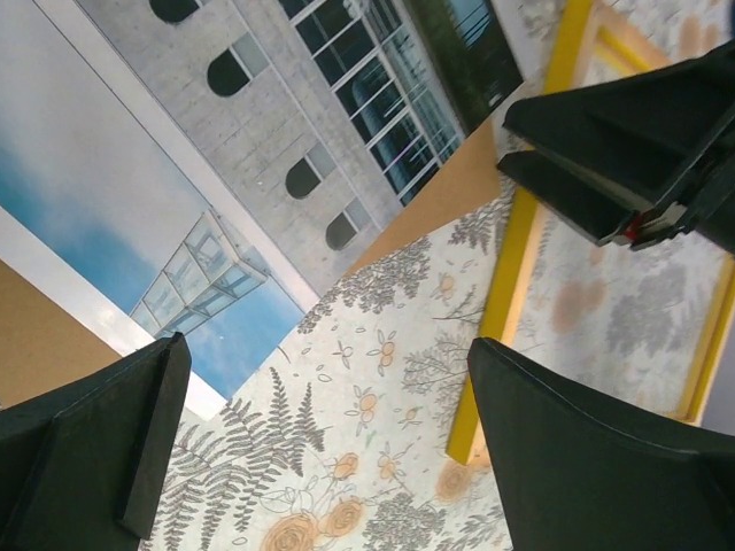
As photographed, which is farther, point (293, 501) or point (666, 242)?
point (666, 242)

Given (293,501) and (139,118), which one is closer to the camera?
(139,118)

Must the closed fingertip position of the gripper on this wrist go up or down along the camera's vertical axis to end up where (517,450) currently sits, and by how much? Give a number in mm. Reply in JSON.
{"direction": "down", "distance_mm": 19}

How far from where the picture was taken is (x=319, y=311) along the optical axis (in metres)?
0.278

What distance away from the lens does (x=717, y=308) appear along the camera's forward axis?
632 mm

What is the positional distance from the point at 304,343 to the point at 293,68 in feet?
0.470

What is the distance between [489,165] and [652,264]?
28.1 centimetres

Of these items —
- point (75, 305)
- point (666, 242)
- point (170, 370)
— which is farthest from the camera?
point (666, 242)

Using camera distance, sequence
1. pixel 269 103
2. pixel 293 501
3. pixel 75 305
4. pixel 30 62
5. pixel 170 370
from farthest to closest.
pixel 293 501
pixel 269 103
pixel 75 305
pixel 30 62
pixel 170 370

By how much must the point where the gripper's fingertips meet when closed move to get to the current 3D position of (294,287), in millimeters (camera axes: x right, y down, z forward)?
(-27, -14, 110)

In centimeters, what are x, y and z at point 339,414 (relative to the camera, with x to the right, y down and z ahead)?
(-1.8, 8.6, 30.3)

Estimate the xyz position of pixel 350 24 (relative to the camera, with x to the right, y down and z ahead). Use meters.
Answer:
(-0.009, -0.125, 0.246)

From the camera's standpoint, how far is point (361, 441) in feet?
1.046

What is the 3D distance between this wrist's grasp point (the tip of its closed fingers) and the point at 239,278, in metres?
0.105

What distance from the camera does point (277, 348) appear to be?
26.6cm

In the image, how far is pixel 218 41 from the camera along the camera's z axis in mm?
210

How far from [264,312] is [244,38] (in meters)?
0.130

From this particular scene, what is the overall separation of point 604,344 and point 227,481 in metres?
0.379

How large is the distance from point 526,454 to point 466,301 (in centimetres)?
24.7

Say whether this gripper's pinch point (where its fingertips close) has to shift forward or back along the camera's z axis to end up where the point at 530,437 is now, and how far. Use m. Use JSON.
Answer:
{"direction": "back", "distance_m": 0.042}

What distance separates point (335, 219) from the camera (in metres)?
0.265

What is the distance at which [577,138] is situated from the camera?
0.763ft

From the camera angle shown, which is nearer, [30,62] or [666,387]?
[30,62]

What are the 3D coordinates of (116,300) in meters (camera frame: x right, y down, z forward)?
(-0.109, 0.011, 0.206)

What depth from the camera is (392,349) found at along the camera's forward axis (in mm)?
318

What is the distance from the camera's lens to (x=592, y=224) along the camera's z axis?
1.034 feet
